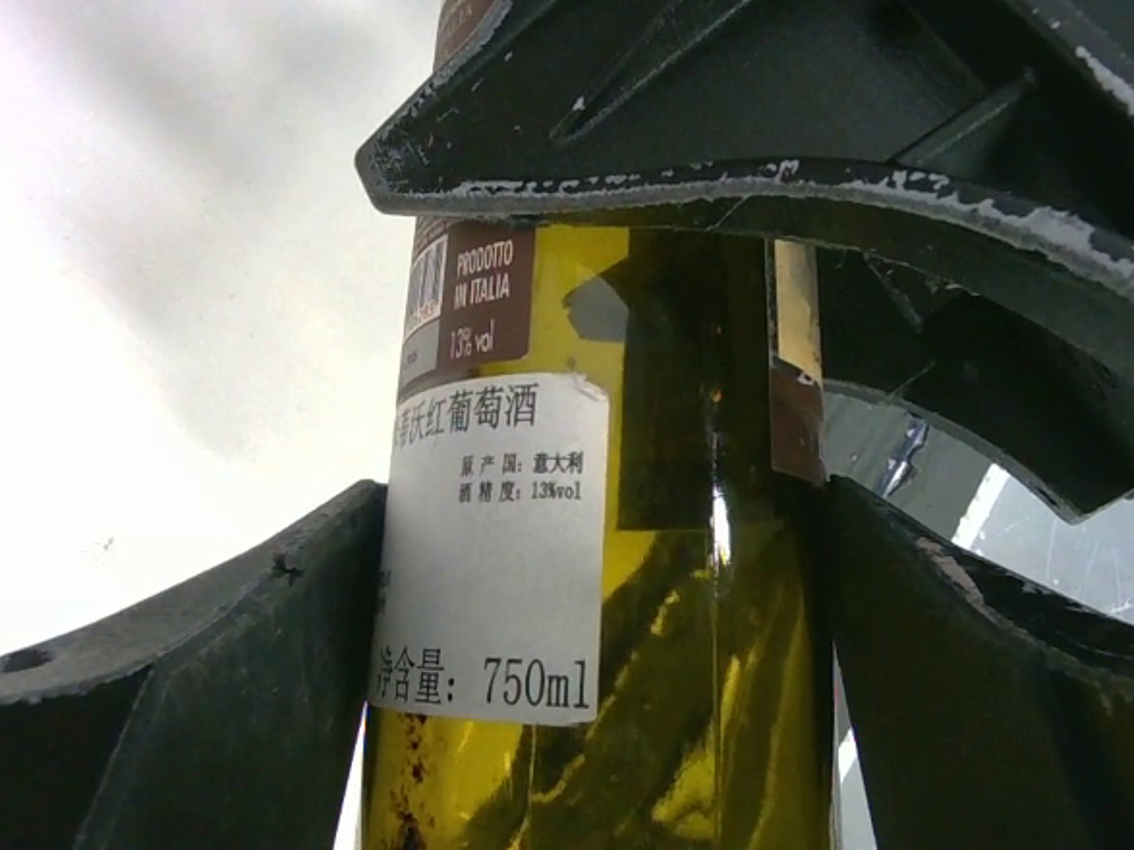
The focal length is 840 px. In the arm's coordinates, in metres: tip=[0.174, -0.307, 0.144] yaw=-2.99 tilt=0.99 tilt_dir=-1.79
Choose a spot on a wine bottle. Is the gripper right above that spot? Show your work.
Wine bottle: pixel (599, 665)
Going straight down, the gripper lands at: (605, 493)
Gap right in the picture ≈ -0.024 m
Gap up in the picture ≈ -0.014 m
Picture right, in the arm's axes = (cos(yaw), sin(yaw)) = (cos(-2.99), sin(-2.99)) = (-0.989, -0.151)
Picture up, in the arm's axes = (-sin(yaw), cos(yaw)) = (0.151, -0.989)
Move = gap right × picture right + gap up × picture up = -0.024 × (-0.989, -0.151) + (-0.014) × (0.151, -0.989) = (0.022, 0.017) m
Target = tip + move = (0.174, -0.307) + (0.022, 0.017) = (0.196, -0.290) m
Distance to move = √(0.022² + 0.017²) = 0.028 m
Lined up (within 0.02 m)? 0.028 ≥ 0.02, so no
